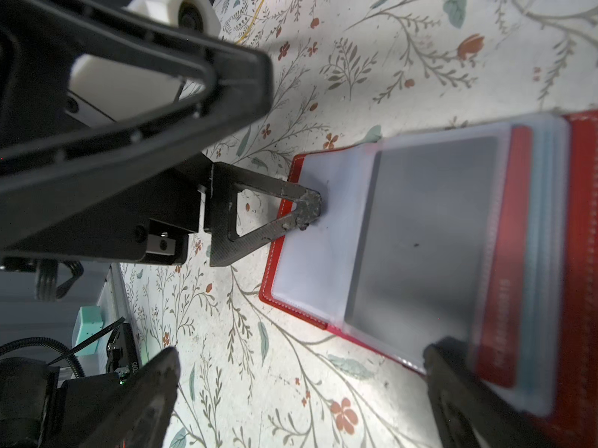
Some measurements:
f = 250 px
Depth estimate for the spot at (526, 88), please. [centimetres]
10.3 cm.
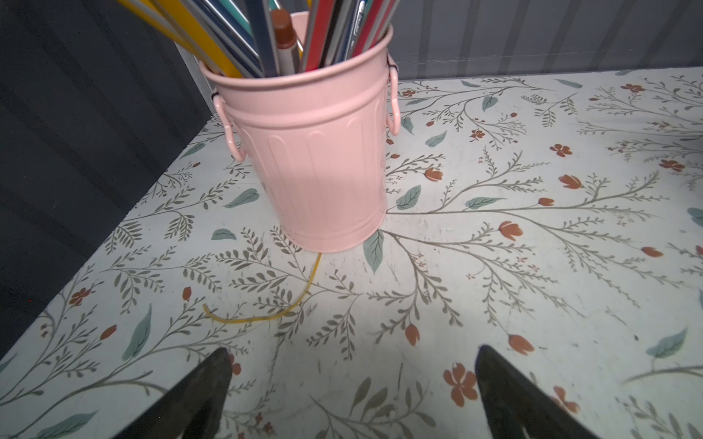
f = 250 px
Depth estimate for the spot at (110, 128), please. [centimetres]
27.0 cm.
